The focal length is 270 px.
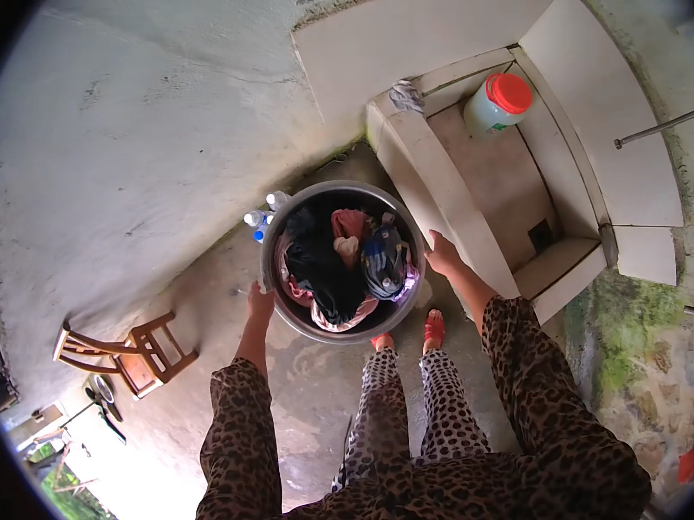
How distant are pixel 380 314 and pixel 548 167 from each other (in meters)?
0.835

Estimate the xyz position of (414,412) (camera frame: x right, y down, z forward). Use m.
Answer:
(0.311, 0.757, 1.130)

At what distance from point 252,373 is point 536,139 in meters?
1.139

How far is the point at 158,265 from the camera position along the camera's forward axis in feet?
2.947

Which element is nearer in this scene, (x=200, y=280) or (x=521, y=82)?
(x=521, y=82)

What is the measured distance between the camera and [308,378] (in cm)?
116.8

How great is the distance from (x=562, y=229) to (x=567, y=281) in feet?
1.188

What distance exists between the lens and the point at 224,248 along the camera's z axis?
1123mm

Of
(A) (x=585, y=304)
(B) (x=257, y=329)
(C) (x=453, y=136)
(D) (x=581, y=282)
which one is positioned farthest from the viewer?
(A) (x=585, y=304)

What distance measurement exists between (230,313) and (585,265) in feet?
5.001

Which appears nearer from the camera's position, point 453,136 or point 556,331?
point 453,136

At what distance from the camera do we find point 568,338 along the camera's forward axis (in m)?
1.141

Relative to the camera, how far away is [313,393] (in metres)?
1.176

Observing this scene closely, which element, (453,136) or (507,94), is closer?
(507,94)

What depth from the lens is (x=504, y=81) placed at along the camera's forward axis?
0.576 meters

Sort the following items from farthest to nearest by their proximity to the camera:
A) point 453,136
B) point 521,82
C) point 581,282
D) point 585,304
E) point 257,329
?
point 585,304 > point 453,136 > point 581,282 > point 521,82 > point 257,329

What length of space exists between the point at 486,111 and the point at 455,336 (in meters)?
0.972

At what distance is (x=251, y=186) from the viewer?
84.0cm

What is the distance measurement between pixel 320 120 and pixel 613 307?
4.999 ft

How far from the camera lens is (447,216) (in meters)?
0.688

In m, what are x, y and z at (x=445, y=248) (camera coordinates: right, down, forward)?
(0.212, -0.024, 0.553)

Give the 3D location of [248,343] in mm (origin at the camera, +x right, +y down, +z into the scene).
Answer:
(-186, 158, 462)

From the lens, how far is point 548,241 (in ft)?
3.004
